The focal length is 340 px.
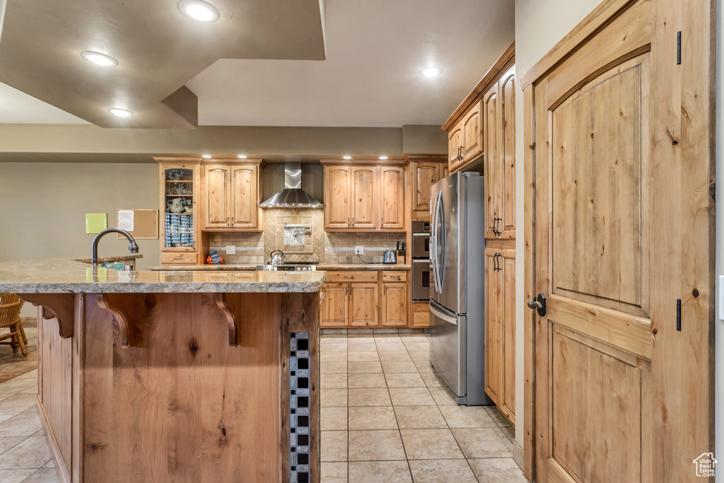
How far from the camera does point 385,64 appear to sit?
9.74ft

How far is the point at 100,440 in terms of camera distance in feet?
4.81

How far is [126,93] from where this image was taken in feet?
8.34

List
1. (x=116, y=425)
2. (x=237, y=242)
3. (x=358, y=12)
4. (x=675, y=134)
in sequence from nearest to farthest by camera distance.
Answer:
1. (x=675, y=134)
2. (x=116, y=425)
3. (x=358, y=12)
4. (x=237, y=242)

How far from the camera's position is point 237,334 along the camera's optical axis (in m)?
1.42

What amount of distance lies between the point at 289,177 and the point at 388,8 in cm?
300

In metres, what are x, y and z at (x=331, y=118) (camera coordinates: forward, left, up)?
(4.23, 0.38, 1.52)

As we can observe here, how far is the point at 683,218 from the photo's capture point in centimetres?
91

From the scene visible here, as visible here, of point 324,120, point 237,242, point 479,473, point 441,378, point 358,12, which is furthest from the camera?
point 237,242

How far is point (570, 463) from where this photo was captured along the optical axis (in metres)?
1.43

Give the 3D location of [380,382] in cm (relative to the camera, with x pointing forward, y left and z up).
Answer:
(300, -16, -123)

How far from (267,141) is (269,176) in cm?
73

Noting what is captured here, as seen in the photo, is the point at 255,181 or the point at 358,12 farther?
the point at 255,181

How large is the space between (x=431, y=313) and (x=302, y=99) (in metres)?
2.60

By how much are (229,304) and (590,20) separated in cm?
177

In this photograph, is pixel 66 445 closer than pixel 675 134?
No

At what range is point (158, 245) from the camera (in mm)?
5027

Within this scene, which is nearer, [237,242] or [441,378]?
[441,378]

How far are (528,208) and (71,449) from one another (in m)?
2.40

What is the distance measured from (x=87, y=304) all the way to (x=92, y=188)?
448cm

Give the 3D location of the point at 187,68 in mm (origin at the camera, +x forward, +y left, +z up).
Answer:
(2221, 1131, 1120)

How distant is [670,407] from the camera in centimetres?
96

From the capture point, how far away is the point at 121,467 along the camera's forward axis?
4.83ft
